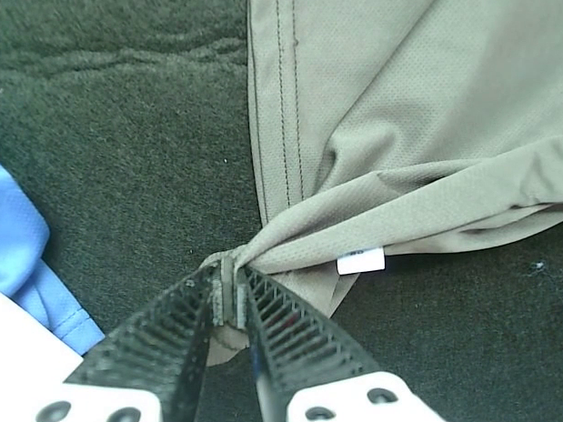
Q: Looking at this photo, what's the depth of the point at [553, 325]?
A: 0.203 meters.
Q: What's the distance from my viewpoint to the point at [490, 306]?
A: 0.201 meters.
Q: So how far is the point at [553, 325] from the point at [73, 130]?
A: 0.241 meters.
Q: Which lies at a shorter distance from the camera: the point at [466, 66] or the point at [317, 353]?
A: The point at [317, 353].
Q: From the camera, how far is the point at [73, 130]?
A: 0.181 meters.
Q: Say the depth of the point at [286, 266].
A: 0.147 meters.
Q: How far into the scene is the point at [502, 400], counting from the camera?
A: 0.215 meters.
